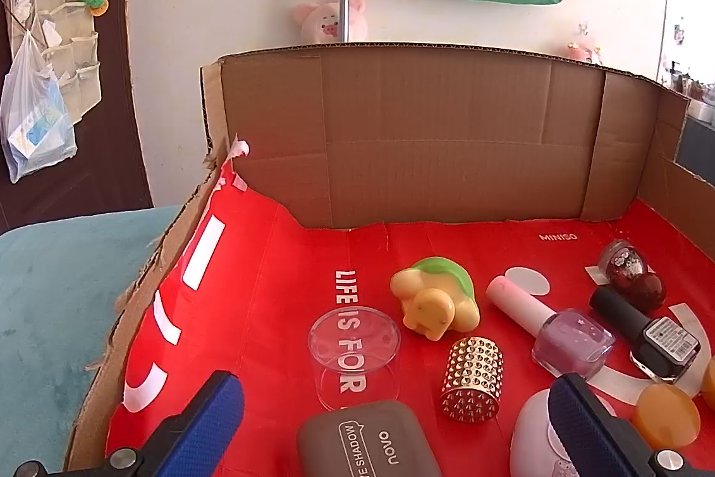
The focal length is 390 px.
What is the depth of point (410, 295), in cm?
18.9
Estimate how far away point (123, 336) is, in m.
0.110
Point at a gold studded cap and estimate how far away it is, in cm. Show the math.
Pixel: (472, 383)
Edges: (445, 375), (501, 383)
Span in pixels = sqrt((501 - 445)^2 + (383 - 375)^2) = 57 px
True span ≈ 2.3 cm
Distance from the camera = focal length * true span / span in pixels = 390 * 2.3 / 57 = 15.7 cm
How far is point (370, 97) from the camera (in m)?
0.243
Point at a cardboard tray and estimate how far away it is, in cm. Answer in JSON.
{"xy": [360, 132], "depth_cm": 25.6}
